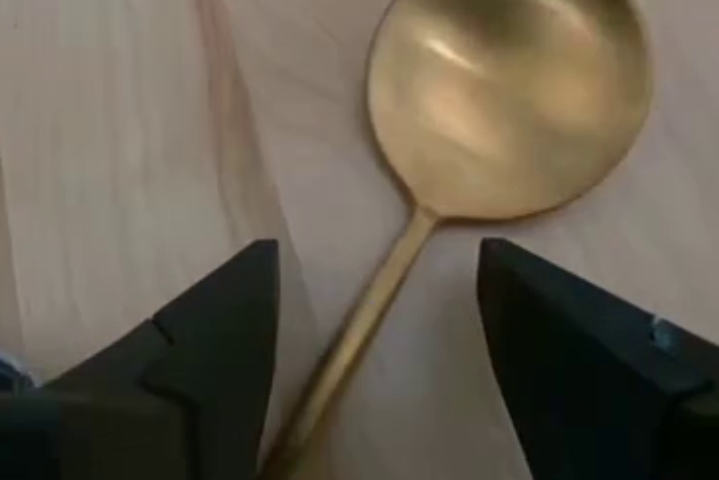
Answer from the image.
Along the approach axis only, how far from the fingertips to the gold spoon at pixel <506, 81>? Tell me briefly.
Approx. 2.0cm.
What lateral correction lines the TCP up with the gold spoon at pixel <506, 81>? Tell me briefly.
Estimate: 2.4cm to the right.
Seen from my wrist camera, is the gold spoon at pixel <506, 81> above or below my line, and how far? Tell me briefly.
2.5cm up.
